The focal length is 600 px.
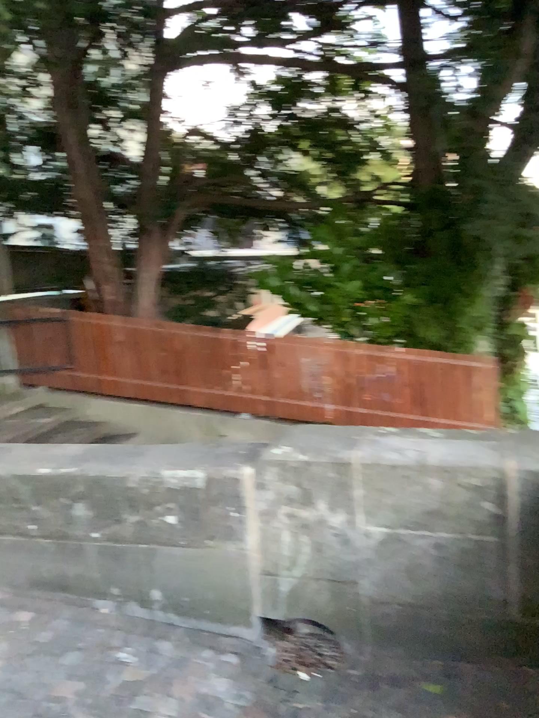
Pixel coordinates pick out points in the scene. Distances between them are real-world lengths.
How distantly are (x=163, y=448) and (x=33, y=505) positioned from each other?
0.65 meters

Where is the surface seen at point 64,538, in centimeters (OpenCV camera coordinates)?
(-95, 87, 279)

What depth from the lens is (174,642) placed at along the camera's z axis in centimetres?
251

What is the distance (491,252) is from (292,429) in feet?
5.74

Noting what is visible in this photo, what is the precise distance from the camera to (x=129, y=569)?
269 centimetres

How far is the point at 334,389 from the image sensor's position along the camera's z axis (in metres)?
2.77

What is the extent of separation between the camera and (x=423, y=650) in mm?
2277

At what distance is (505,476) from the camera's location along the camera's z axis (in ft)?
6.94

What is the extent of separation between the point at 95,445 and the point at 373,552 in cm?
151

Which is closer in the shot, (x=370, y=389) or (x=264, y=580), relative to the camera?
(x=264, y=580)

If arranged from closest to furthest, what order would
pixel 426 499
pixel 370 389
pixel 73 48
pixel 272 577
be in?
pixel 426 499 < pixel 272 577 < pixel 370 389 < pixel 73 48

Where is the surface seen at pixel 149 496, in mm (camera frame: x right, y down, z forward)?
(-524, 638, 2625)

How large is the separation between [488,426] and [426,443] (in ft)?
1.28

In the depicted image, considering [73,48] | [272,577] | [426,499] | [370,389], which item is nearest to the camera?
[426,499]

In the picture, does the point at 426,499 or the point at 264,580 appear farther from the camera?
the point at 264,580

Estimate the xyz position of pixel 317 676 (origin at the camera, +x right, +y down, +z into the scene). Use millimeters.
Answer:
(188, 1250, 2299)

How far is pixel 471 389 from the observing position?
257 centimetres

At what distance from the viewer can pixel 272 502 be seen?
245cm

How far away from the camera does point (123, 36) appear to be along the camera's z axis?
3873 millimetres

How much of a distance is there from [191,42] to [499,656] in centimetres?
362

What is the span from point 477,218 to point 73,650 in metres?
3.24

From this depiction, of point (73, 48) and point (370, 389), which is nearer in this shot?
point (370, 389)

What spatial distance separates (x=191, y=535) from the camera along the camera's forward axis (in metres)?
2.58
